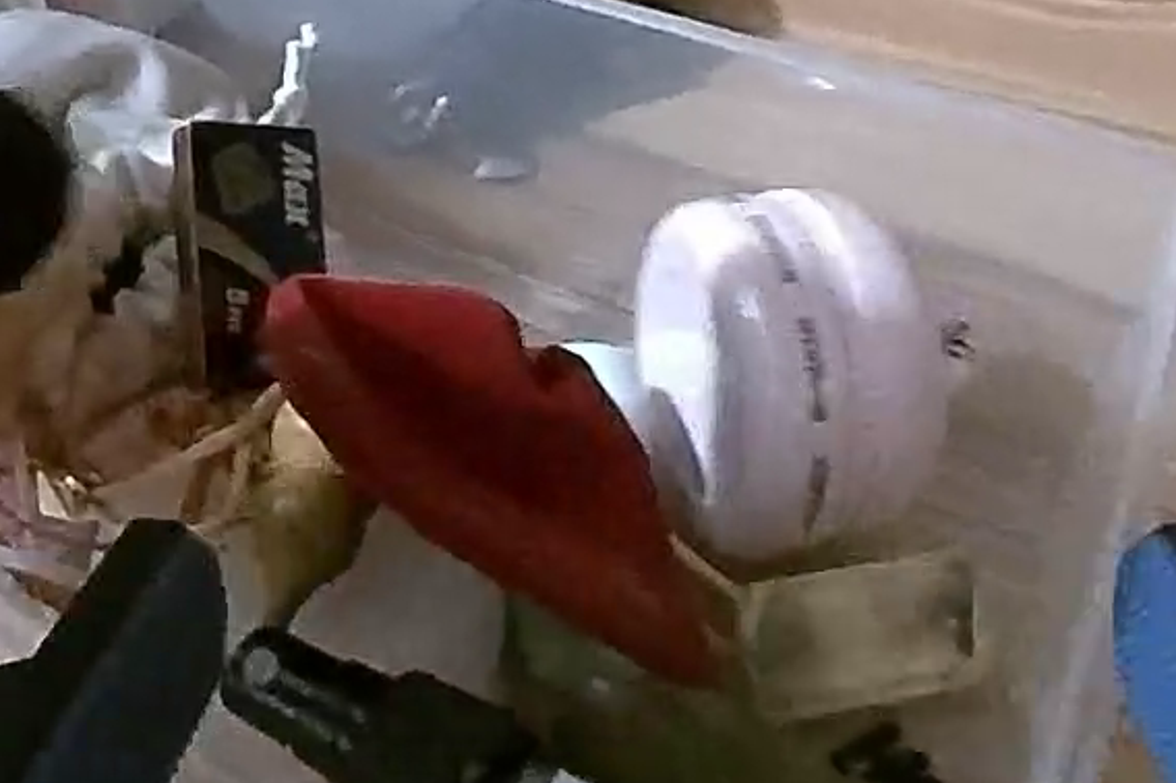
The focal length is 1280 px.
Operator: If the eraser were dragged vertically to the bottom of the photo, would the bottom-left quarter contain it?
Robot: No
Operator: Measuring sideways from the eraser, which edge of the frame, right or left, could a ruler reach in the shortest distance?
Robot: Right
